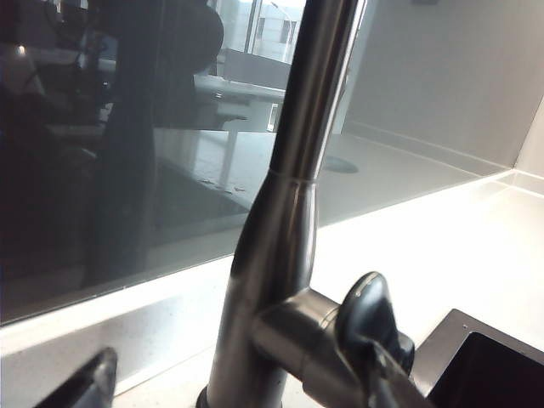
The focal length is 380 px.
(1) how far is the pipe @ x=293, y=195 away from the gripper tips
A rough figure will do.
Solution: roughly 9 cm
